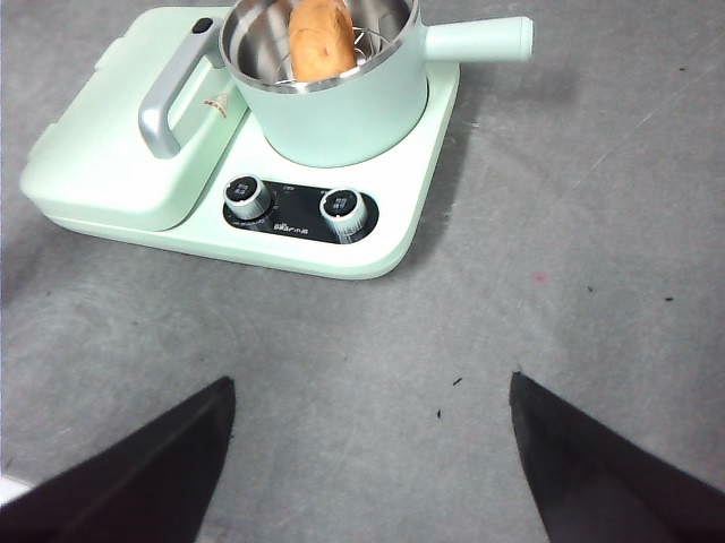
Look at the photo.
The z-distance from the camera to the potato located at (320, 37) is 0.385 metres.
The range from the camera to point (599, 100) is 0.476 metres.
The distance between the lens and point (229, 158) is 0.455 metres.
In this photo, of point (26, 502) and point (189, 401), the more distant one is point (189, 401).
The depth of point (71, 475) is 0.080 metres.
